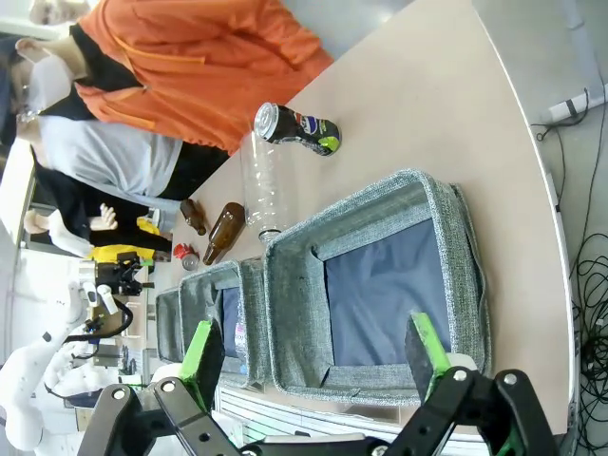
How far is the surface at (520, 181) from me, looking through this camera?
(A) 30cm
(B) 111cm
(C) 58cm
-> (A)
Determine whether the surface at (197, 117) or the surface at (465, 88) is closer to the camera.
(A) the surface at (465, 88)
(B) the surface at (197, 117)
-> (A)
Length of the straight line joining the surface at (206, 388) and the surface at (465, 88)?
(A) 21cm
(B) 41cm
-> (B)
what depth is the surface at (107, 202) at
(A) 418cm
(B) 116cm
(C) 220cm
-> (B)
